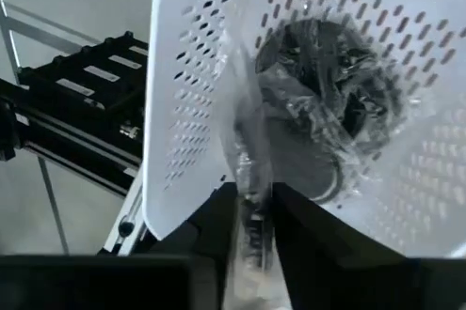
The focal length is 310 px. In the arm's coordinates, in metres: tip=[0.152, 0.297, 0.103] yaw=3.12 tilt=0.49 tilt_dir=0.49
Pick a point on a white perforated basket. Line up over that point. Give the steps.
White perforated basket: at (443, 191)
Where the gripper would land: (255, 194)
Offset right in the image ~ 0.072 m
Offset up in the image ~ -0.020 m
Image right, in the arm's axes = (cos(yaw), sin(yaw)) = (cos(3.12), sin(3.12)) = (-1.000, 0.022)
Image up, in the arm's axes = (-sin(yaw), cos(yaw)) = (-0.022, -1.000)
Move = offset right * image right + offset up * image up = 0.072 * (-1.000, 0.022) + (-0.020) * (-0.022, -1.000) = (-0.072, 0.022) m
Target = tip + move = (0.152, 0.297) + (-0.072, 0.022) = (0.080, 0.319) m
Length of the move = sqrt((-0.072)**2 + 0.022**2) = 0.075 m
Lined up already (within 0.02 m)? 0.075 >= 0.02, so no
